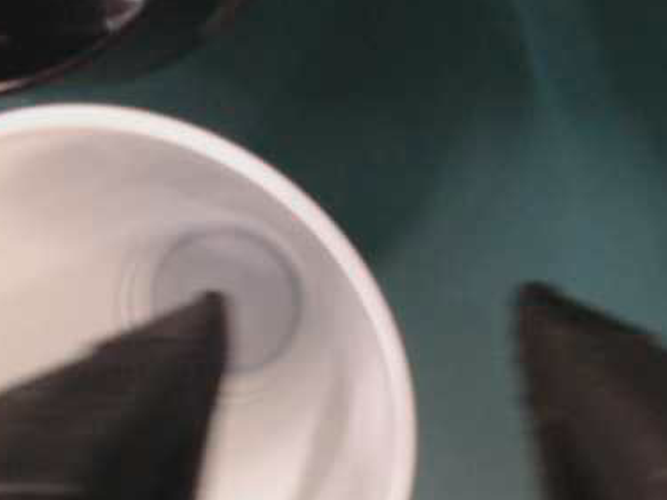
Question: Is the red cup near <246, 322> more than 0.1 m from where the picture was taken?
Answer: Not in view.

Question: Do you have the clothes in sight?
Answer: No.

